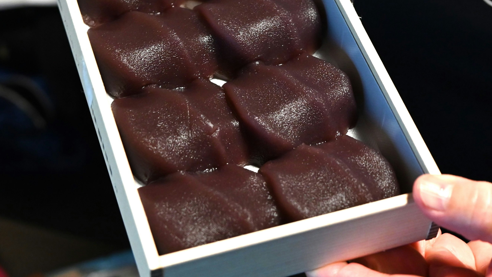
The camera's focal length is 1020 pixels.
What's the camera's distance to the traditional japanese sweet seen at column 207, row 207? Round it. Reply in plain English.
Close to 42 centimeters.
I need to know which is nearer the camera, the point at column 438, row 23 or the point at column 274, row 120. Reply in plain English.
Should be the point at column 274, row 120.
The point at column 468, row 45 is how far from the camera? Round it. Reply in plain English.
58 centimeters.
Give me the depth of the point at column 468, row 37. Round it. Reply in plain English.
Roughly 58 centimeters.
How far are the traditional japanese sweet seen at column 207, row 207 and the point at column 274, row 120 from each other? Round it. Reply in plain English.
I'd say 5 centimeters.
